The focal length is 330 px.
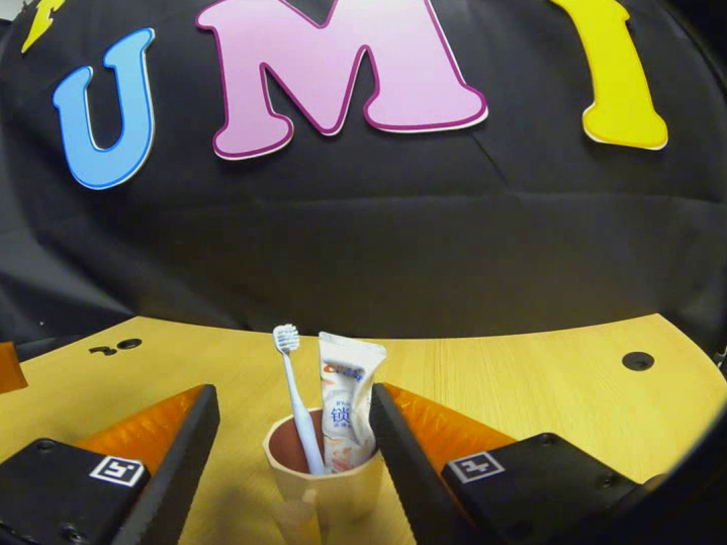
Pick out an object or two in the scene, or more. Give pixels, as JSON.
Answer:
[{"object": "cup", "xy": [316, 485]}]

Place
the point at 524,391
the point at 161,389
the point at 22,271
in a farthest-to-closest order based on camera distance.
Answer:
the point at 22,271
the point at 161,389
the point at 524,391

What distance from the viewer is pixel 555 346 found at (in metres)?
0.365

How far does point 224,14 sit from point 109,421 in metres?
0.640

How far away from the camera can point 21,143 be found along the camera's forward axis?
1.285ft

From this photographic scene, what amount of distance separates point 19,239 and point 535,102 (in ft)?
3.660

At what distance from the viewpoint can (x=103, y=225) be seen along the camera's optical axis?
1.617 ft

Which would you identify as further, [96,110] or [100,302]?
[100,302]

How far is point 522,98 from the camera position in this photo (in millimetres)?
319

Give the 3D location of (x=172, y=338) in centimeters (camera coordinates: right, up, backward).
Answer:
(-35.8, -15.4, -53.6)

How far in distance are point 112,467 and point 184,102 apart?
494 millimetres

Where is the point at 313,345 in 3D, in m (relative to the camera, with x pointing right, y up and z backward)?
(-0.074, -0.130, -0.495)

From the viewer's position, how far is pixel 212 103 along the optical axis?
1.167 ft

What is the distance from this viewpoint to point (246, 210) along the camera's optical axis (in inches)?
16.98

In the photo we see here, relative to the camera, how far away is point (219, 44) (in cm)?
31.2

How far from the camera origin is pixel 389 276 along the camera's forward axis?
0.448 metres

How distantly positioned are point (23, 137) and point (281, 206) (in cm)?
74.4

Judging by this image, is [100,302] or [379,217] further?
[100,302]
